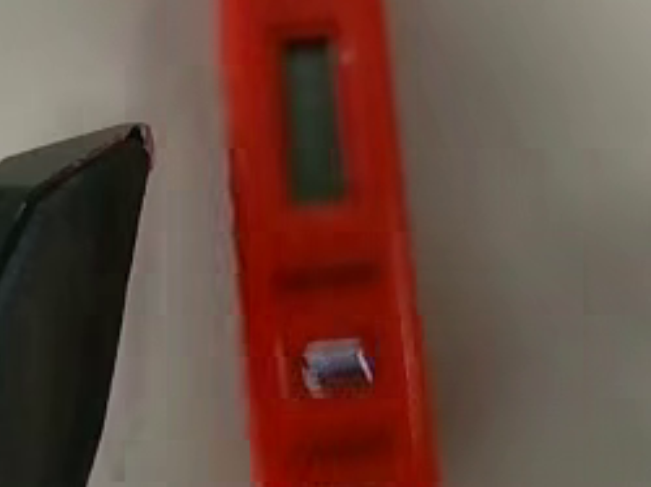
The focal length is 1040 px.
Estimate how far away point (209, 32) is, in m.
0.108
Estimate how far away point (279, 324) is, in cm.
9.3
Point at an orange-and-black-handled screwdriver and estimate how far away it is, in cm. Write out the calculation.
Position in the image: (332, 329)
Endpoints: (224, 66), (388, 54)
Size in pixels = √((388 - 224)² + (66 - 54)²) = 164 px
Actual size ≈ 1.6 cm
Depth = focal length · actual size / size in pixels = 1040 · 1.6 / 164 = 10.1 cm
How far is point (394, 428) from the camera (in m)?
0.092
